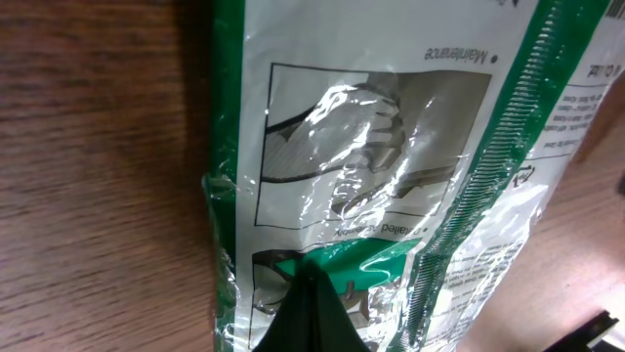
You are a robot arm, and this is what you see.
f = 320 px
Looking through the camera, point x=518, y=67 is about 7 centimeters away.
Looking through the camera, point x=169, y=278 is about 8 centimeters away.
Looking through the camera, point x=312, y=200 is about 7 centimeters away.
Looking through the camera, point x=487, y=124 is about 8 centimeters away.
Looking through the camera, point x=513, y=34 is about 7 centimeters away.
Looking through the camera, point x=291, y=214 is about 7 centimeters away.
